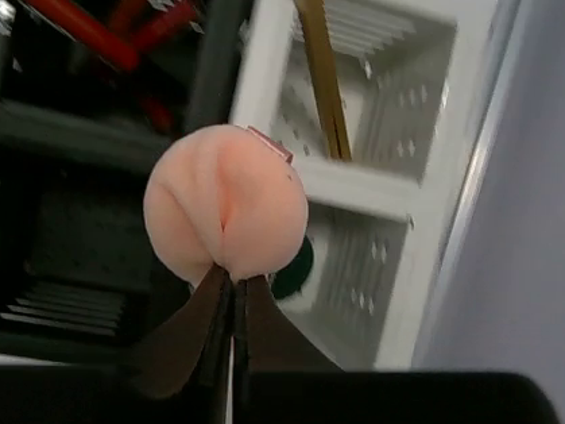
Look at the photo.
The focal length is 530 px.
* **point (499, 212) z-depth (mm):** 413
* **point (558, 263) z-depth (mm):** 344
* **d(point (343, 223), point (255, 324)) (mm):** 239
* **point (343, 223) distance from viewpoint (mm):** 330
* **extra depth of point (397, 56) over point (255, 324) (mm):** 200
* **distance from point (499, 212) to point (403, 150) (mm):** 180
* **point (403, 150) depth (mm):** 270
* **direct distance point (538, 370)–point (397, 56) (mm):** 214
